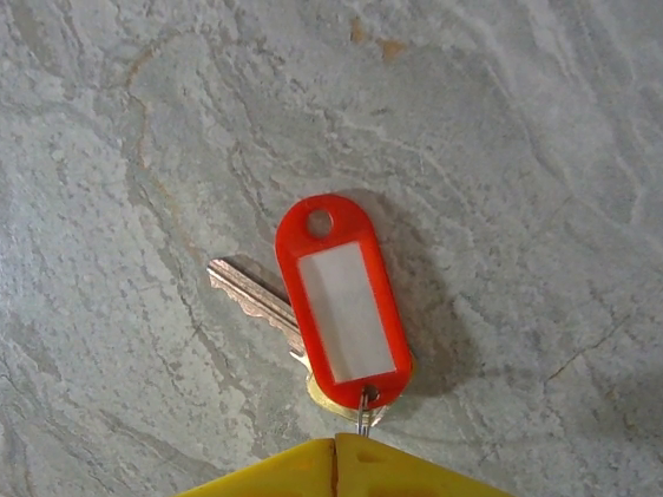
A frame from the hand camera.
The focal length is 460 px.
Q1. With the gripper opened to 10 mm, will the red tag fit between the fingers?
A1. No.

Q2. Estimate the real-world distance between the red tag near 330,265 and the key near 262,301. Tell me briefly.
A2. Somewhere around 19 mm.

